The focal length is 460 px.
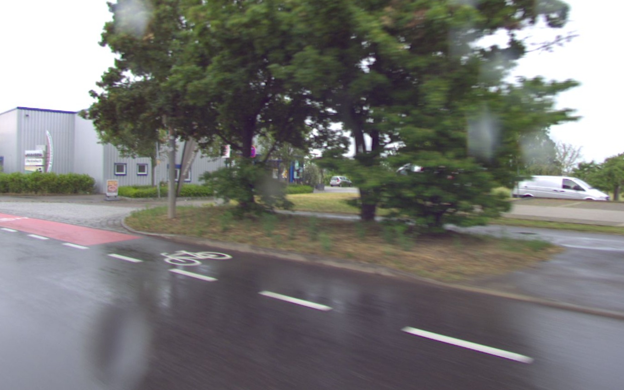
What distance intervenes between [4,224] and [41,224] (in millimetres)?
1239

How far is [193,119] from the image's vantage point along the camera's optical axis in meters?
11.2

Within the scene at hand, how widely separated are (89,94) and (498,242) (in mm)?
10064

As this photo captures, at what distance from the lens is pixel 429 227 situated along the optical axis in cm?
787

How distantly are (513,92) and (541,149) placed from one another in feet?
3.50

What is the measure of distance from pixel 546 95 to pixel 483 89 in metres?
1.04

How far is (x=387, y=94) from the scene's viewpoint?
863cm

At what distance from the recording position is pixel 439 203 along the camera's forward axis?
8097mm

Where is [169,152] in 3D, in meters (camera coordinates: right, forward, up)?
(-3.69, 11.95, 1.10)

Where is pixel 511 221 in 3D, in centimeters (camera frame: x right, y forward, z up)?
(513, 1174, -65)

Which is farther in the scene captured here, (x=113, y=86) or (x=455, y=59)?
(x=113, y=86)

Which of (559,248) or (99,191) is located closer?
(559,248)

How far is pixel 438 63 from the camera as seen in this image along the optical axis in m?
7.33

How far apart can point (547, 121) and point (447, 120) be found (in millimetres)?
1577

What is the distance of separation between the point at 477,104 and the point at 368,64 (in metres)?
2.13

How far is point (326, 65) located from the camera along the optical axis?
21.5ft

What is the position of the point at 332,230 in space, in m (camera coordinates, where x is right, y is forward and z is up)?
(0.42, 9.13, -0.67)

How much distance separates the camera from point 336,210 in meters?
15.6

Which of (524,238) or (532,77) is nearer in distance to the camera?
(532,77)

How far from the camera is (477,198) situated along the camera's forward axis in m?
7.33

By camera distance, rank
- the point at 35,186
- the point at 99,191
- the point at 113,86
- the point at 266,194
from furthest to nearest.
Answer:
the point at 99,191, the point at 35,186, the point at 113,86, the point at 266,194

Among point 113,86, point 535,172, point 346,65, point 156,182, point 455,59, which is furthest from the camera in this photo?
point 156,182

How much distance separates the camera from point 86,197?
27.7 metres
